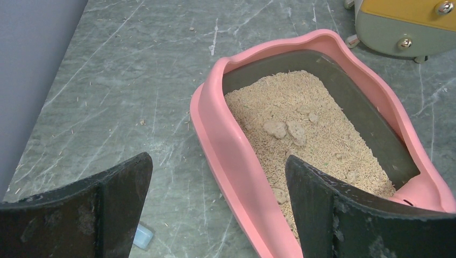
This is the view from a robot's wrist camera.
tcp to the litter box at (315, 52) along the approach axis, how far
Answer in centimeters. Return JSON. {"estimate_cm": 27.3}
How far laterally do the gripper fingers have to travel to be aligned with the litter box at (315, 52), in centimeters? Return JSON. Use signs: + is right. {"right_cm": 15.4}
